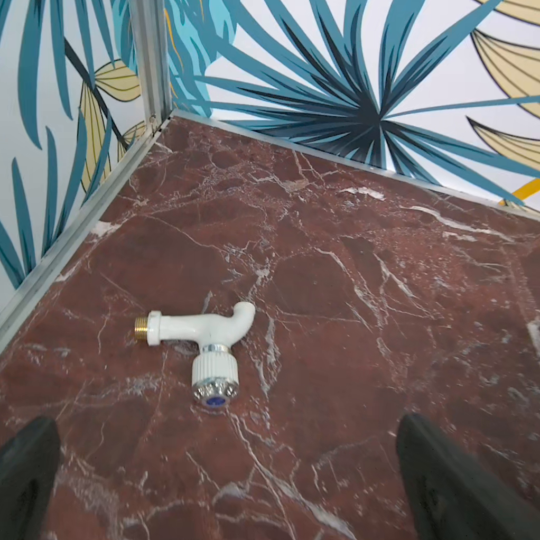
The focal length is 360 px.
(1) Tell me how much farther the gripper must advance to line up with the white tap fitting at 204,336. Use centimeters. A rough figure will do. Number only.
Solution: 17
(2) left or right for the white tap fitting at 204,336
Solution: left
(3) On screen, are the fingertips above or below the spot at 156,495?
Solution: above
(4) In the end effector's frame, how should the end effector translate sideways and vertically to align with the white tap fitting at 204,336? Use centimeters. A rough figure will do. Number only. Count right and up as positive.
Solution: [-2, -12]
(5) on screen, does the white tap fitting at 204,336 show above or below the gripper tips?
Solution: above
